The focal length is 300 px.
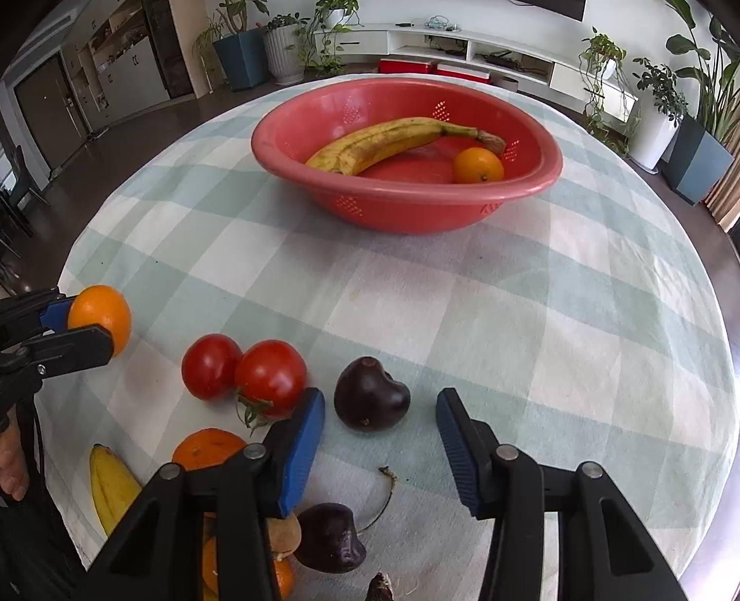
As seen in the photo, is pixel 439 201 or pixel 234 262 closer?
pixel 439 201

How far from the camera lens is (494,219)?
182mm

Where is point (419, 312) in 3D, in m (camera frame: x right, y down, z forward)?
(0.025, 0.006, 0.148)

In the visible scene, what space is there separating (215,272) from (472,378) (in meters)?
0.161

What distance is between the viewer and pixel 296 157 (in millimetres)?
187

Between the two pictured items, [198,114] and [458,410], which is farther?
[198,114]

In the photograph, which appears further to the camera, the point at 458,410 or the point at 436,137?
the point at 436,137

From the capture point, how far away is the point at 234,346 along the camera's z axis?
125 mm

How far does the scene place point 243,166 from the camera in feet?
0.776

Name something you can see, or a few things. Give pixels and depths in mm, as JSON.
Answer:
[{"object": "dark plum", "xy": [371, 400], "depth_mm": 108}]

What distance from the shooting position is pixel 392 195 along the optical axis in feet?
0.370

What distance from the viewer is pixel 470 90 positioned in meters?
0.199

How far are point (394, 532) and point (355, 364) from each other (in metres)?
0.074

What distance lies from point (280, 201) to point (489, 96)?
19.0 cm

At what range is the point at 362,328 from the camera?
146 millimetres

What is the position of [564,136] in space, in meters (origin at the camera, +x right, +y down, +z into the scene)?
(0.234, -0.208, 0.270)

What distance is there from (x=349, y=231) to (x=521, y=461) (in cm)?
15.3

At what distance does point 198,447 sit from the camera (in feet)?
0.297
